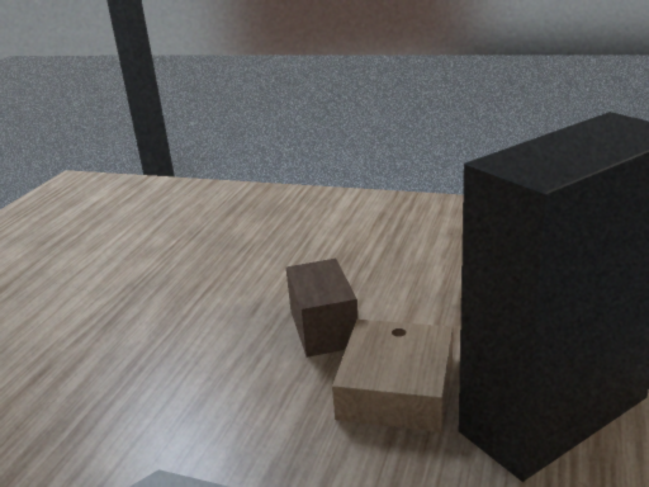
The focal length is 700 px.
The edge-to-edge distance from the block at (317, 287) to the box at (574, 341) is 13.5 cm.
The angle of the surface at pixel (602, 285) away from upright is 0°.
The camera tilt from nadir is 62°.
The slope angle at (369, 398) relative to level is 90°.
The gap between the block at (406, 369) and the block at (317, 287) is 0.4 cm.
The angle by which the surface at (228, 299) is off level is 0°.
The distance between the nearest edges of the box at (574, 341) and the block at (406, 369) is 1.2 cm.
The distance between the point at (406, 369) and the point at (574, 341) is 14.0 cm.
